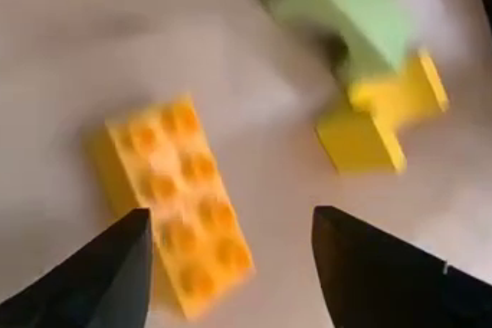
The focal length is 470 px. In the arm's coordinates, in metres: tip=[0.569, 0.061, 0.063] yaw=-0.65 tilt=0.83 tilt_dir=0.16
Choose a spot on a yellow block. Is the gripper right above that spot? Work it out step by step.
Yellow block: pixel (151, 153)
Going straight down, the gripper lands at: (113, 239)
Gap right in the image ~ -0.001 m
Gap up in the image ~ 0.024 m
Image right, in the arm's axes = (cos(yaw), sin(yaw)) = (cos(-0.65), sin(-0.65)) = (0.796, -0.605)
Image up, in the arm's axes = (-sin(yaw), cos(yaw)) = (0.605, 0.796)
Move = gap right * image right + gap up * image up = -0.001 * (0.796, -0.605) + 0.024 * (0.605, 0.796) = (0.014, 0.020) m
Target = tip + move = (0.569, 0.061) + (0.014, 0.020) = (0.583, 0.081) m
Length of the move = sqrt(0.014**2 + 0.020**2) = 0.024 m
Lined up (within 0.02 m)? 0.024 >= 0.02, so no
